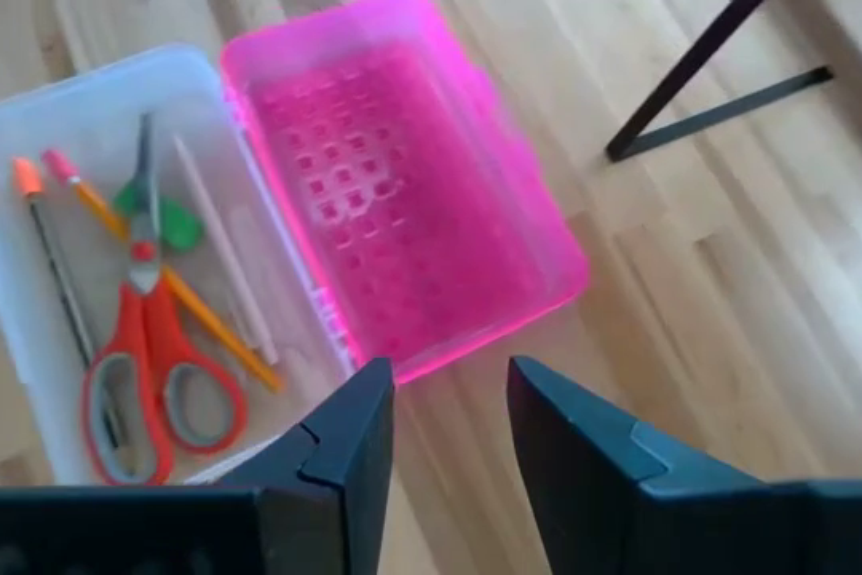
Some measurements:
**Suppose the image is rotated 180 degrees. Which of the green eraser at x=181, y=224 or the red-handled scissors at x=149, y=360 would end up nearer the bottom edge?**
the green eraser

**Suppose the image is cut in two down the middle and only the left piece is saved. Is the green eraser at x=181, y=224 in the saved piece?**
yes

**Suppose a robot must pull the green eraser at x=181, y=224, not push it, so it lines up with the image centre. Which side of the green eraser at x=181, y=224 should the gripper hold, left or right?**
right

